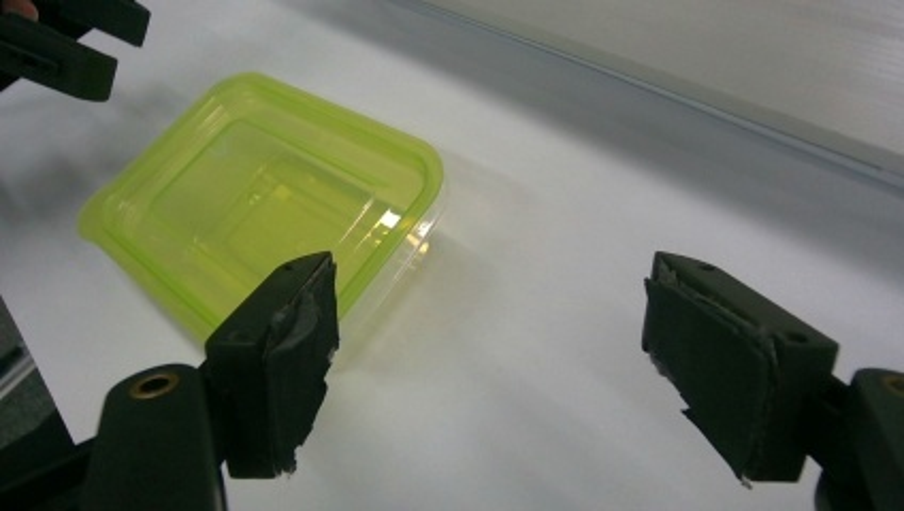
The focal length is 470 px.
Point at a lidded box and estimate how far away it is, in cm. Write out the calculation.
Location: (265, 203)
Edges: (178, 119), (379, 304)
Apparent size = sqrt((379 - 178)**2 + (304 - 119)**2) = 273 px
Physical size ~ 13.6 cm
Distance = focal length * physical size / apparent size = 470 * 13.6 / 273 = 23.4 cm
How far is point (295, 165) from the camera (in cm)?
26.7
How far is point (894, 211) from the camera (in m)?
0.183
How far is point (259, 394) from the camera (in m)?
0.068
